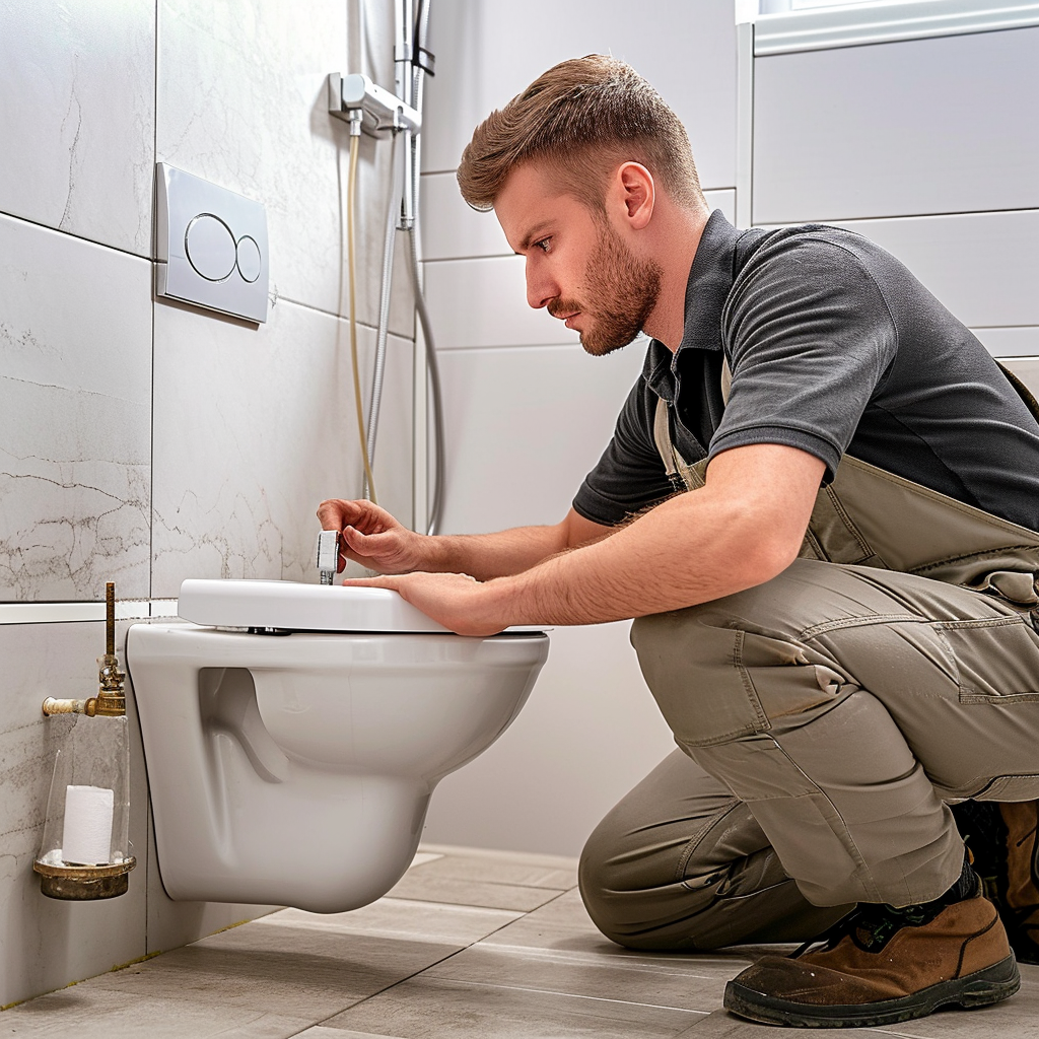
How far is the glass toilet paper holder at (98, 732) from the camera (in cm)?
118.6
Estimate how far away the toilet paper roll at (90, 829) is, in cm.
115.9
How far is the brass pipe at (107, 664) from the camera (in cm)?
118.6
